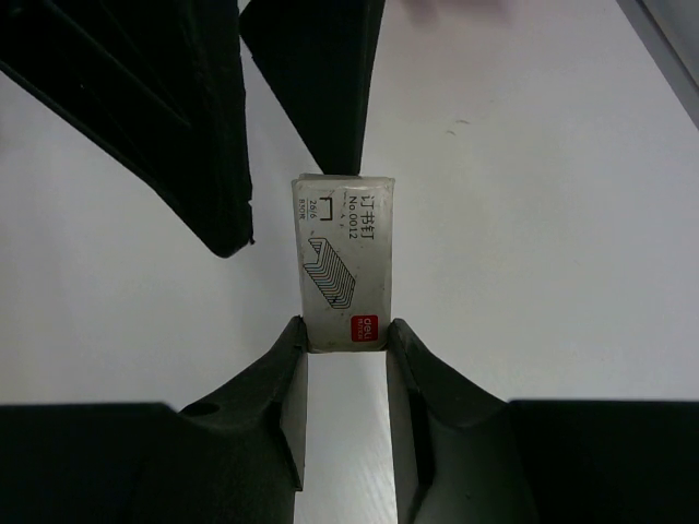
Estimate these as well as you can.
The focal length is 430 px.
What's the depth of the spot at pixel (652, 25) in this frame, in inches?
18.2 inches
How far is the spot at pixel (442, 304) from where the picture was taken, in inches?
14.4 inches
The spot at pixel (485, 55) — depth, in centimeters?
43.1 centimeters
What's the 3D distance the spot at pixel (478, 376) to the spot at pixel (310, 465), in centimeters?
15.1 centimeters
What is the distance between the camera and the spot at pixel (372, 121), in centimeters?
40.9 centimeters
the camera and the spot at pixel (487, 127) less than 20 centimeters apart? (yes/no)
no
